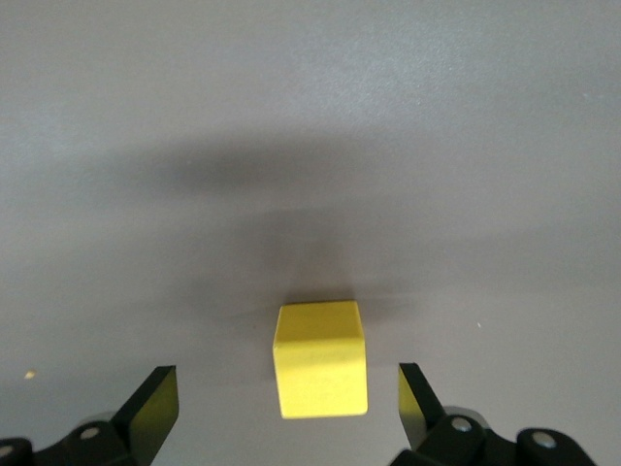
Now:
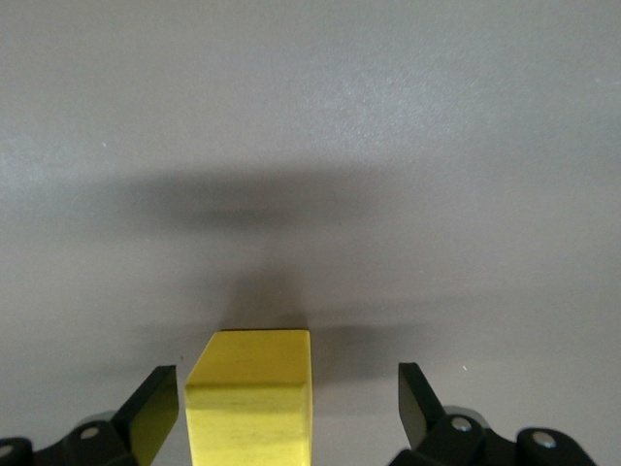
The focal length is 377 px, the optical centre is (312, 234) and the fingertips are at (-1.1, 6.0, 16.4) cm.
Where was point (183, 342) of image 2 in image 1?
[255, 315]
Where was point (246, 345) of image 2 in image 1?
[310, 314]
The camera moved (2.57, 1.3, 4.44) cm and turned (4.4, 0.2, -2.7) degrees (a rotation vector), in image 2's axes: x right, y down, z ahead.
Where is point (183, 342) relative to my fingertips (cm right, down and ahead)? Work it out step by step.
Match in image 1: (255, 315)
Lens distortion: small
Without the rotation = (255, 315) rotated by (-4.4, -0.2, 2.7) degrees = (248, 343)
Shift in x = 248 − 183 = 65 px
Pixels from centre = 248 − 312 = -64 px
Depth = (focal length × move right − pixels from centre × move ahead) ÷ shift = (377 × 2.57 − (-64) × 4.44) ÷ 65 = (968.89 − (-284.16)) ÷ 65 = 1253.05 ÷ 65 = 19.3 cm
Right of the camera = (x − centre x) × depth ÷ focal length = (183 − 312) × 19.3 ÷ 377 = -6.6 cm
Down from the camera = (y − centre y) × depth ÷ focal length = (342 − 234) × 19.3 ÷ 377 = 5.5 cm
From the fingertips = (right, down, depth) − fingertips = (-6.6, 5.5, 19.3) − (-1.1, 6.0, 16.4) = (-5.5, -0.5, 2.9) cm
Between the fingers? no
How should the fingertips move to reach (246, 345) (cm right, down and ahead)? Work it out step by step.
Match in image 1: (310, 314)
Lens distortion: small
Without the rotation = (310, 314) rotated by (-4.4, -0.2, 2.7) degrees = (304, 345)
Shift in x = 304 − 246 = 58 px
Pixels from centre = 304 − 312 = -8 px
Depth = (focal length × move right − pixels from centre × move ahead) ÷ shift = (377 × 2.57 − (-8) × 4.44) ÷ 58 = (968.89 − (-35.52)) ÷ 58 = 1004.41 ÷ 58 = 17.3 cm
Right of the camera = (x − centre x) × depth ÷ focal length = (246 − 312) × 17.3 ÷ 377 = -3.0 cm
Down from the camera = (y − centre y) × depth ÷ focal length = (345 − 234) × 17.3 ÷ 377 = 5.1 cm
From the fingertips = (right, down, depth) − fingertips = (-3.0, 5.1, 17.3) − (-1.1, 6.0, 16.4) = (-1.9, -0.9, 0.9) cm
Between the fingers? maybe
